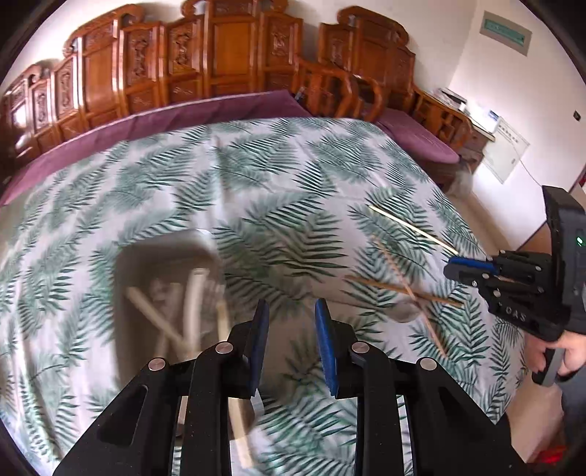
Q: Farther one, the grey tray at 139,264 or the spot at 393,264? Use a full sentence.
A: Comparing the spot at 393,264 and the grey tray at 139,264, the more distant object is the spot at 393,264.
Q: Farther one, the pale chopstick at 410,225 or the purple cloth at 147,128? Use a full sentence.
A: Comparing the purple cloth at 147,128 and the pale chopstick at 410,225, the more distant object is the purple cloth.
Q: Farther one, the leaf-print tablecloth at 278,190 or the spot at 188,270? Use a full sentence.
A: Comparing the spot at 188,270 and the leaf-print tablecloth at 278,190, the more distant object is the leaf-print tablecloth at 278,190.
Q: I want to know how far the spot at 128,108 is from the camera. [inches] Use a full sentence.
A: The spot at 128,108 has a depth from the camera of 28.5in.
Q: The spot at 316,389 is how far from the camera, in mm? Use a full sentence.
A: The z-distance from the camera to the spot at 316,389 is 198mm.
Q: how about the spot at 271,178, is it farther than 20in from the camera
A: No
